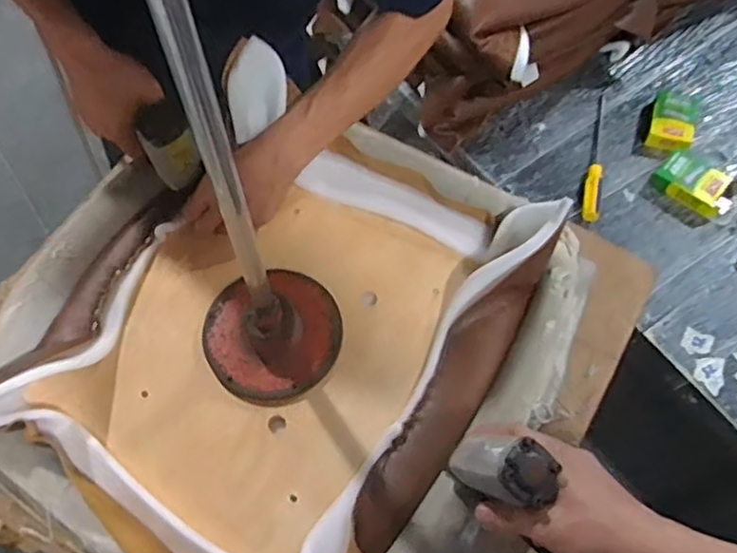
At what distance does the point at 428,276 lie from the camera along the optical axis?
742 millimetres

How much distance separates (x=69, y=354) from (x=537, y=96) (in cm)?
96.6

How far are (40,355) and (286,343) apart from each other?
25.8 centimetres

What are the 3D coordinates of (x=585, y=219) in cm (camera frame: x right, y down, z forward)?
(37.6, -9.6, 115.7)

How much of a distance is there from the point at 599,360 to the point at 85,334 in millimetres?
564

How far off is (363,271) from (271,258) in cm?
10.5

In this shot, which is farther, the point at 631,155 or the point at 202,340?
the point at 631,155

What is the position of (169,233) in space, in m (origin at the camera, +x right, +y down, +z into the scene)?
(-0.227, -0.048, 0.752)

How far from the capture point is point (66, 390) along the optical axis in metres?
0.686

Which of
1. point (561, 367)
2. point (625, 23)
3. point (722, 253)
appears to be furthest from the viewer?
point (625, 23)

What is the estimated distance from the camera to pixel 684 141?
1.209 meters

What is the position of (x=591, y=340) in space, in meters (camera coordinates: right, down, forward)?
(0.250, 0.073, 0.744)

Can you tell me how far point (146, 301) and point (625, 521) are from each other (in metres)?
0.515

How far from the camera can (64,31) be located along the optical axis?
25.37 inches

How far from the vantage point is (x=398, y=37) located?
2.359 feet

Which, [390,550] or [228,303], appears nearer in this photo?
[390,550]

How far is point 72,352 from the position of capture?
683 mm

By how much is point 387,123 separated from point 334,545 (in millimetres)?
969

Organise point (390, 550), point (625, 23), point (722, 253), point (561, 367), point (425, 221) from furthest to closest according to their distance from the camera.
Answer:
point (625, 23) > point (722, 253) > point (425, 221) > point (561, 367) > point (390, 550)

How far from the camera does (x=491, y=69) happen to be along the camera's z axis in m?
1.076

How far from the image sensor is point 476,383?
684mm

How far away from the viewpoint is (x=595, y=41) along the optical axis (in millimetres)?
1258
